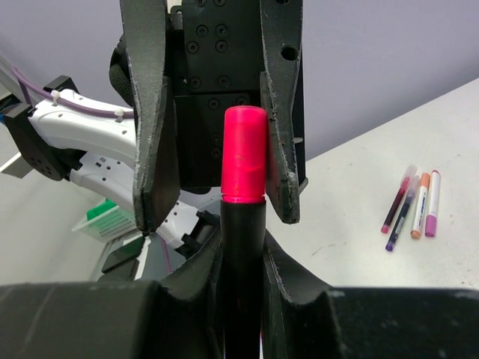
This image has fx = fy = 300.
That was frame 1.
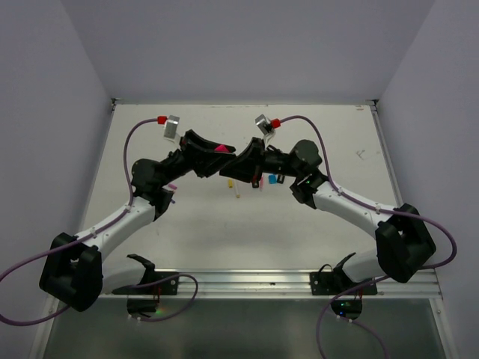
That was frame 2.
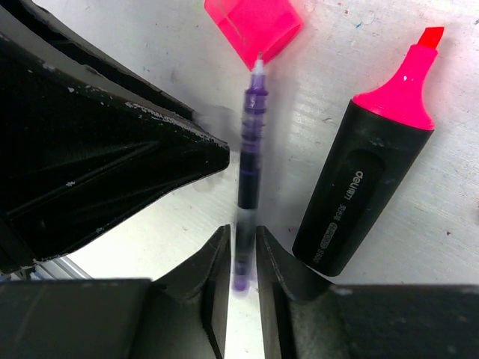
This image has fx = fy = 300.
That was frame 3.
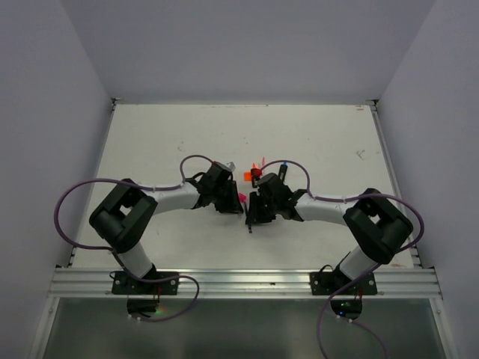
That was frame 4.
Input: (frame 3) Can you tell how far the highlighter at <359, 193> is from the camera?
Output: about 10.6 centimeters
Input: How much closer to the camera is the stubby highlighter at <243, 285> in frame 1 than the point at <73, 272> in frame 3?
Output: 18.6 centimeters
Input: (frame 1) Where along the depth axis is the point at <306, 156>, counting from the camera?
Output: about 74.0 centimeters
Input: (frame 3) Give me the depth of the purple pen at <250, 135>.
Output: about 12.5 centimeters
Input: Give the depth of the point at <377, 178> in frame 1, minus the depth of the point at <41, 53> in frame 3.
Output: 46.9 centimeters
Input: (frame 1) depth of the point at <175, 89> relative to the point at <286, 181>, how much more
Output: about 5.3 centimeters
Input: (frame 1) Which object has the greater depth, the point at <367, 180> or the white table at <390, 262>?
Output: the point at <367, 180>
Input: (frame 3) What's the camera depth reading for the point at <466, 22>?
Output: about 8.6 centimeters
